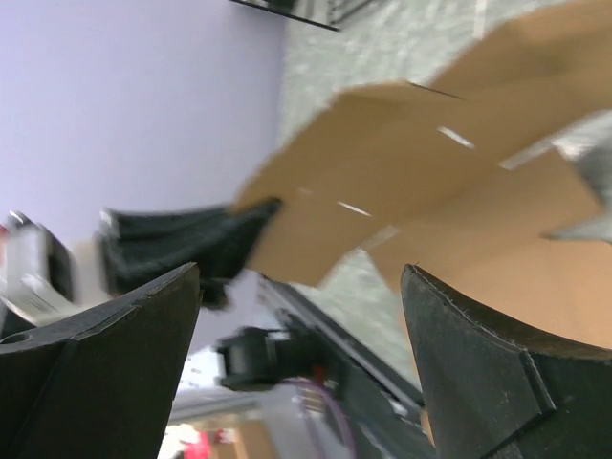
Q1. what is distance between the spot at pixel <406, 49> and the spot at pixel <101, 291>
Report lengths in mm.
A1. 383 mm

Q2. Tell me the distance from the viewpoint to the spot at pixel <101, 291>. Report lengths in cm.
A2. 26 cm

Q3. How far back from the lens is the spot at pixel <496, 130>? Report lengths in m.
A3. 0.24 m

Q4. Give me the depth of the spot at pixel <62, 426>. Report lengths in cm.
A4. 7 cm

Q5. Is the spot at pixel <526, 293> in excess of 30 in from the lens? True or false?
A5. False

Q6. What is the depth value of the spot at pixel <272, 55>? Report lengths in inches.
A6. 31 in

